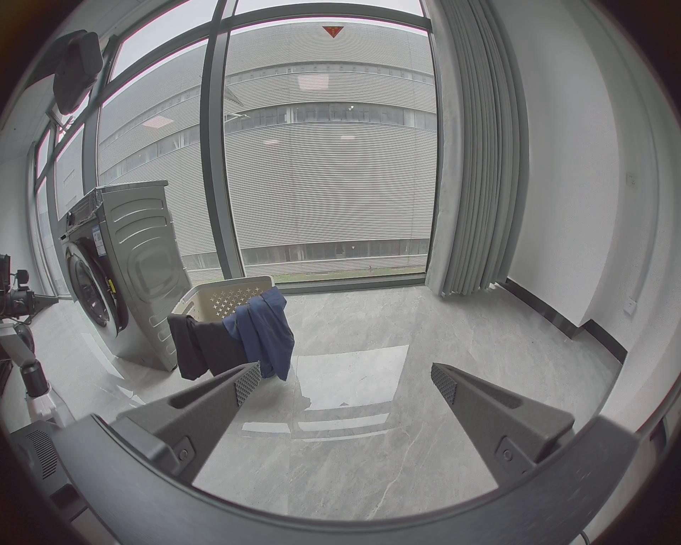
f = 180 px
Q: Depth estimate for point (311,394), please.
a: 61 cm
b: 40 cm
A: a: 61 cm
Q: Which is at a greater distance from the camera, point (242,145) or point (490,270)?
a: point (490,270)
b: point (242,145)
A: a: point (490,270)
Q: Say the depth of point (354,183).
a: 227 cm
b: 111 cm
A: b: 111 cm
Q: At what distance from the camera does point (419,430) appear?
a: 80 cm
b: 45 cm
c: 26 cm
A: b: 45 cm
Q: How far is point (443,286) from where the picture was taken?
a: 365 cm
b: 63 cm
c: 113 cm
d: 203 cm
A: c: 113 cm
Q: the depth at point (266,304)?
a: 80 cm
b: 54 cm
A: b: 54 cm
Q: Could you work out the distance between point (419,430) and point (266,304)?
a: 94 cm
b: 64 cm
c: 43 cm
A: b: 64 cm
